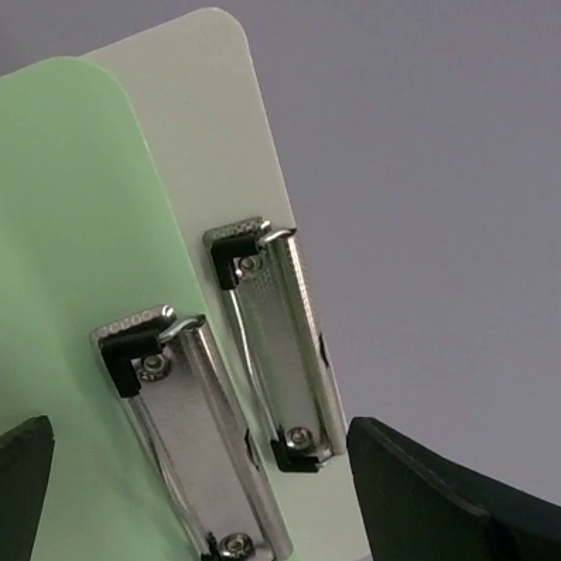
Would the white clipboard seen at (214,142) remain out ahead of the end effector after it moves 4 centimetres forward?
yes
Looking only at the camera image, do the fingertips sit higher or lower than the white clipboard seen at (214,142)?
In the camera image, the fingertips appear lower than the white clipboard seen at (214,142).
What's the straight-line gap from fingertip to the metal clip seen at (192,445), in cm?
0.5 centimetres in a straight line.
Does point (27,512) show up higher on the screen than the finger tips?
No.
